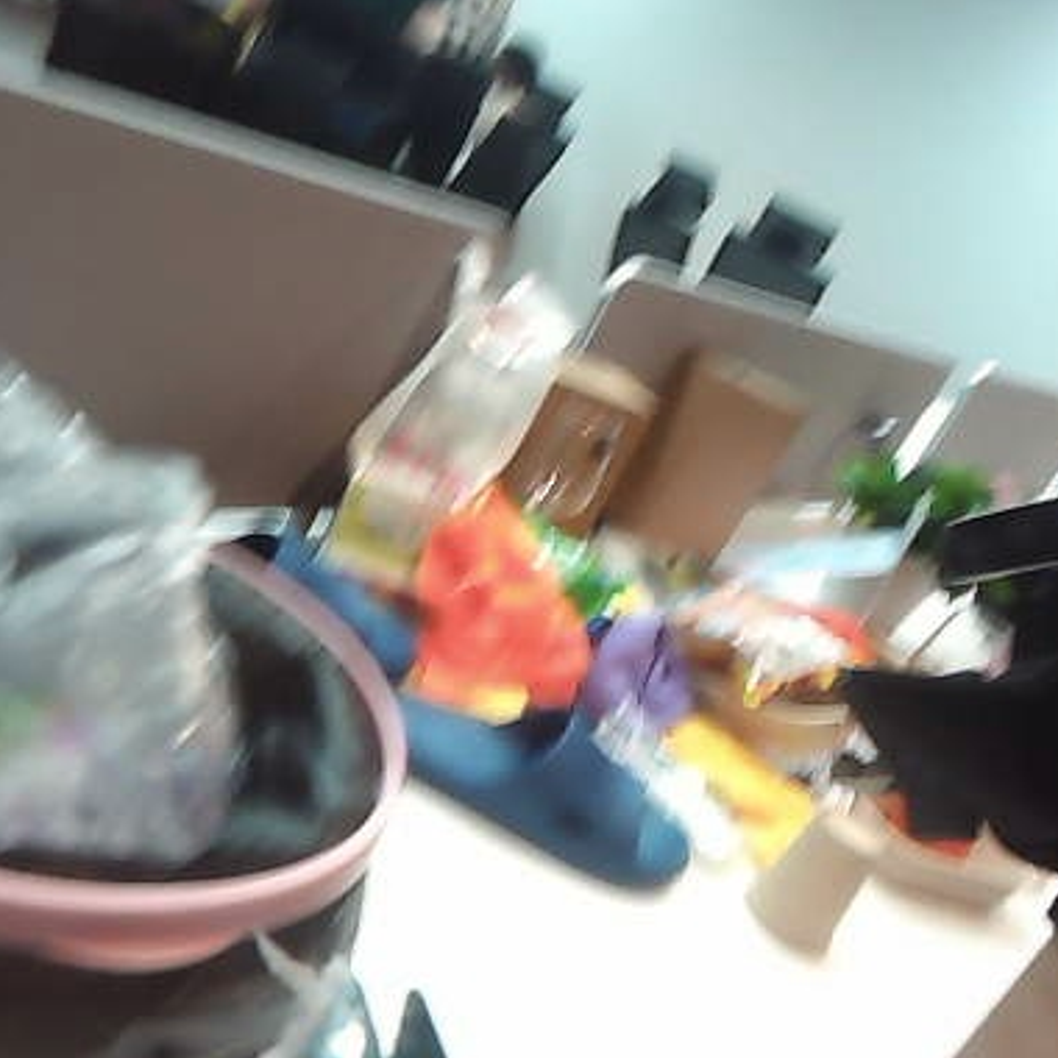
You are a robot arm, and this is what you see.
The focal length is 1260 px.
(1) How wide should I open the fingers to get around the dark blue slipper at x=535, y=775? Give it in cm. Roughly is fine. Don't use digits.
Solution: Nine centimetres
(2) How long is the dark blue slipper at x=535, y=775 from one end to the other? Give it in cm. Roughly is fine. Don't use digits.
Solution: Twenty-three centimetres
